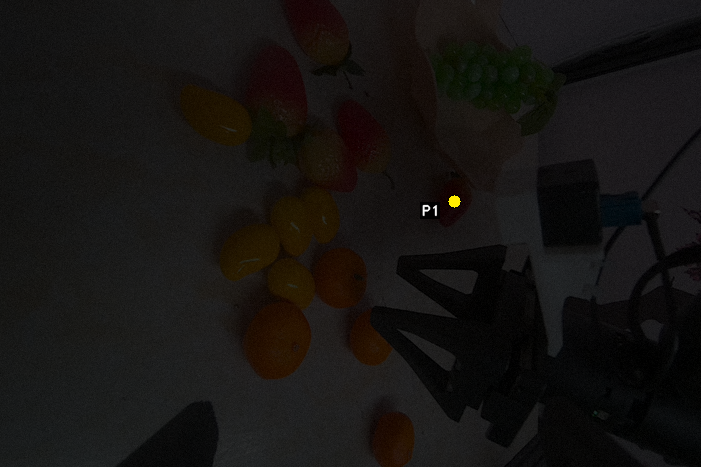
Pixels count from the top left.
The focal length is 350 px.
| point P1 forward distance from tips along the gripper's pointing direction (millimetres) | 300 |
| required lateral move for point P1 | right |
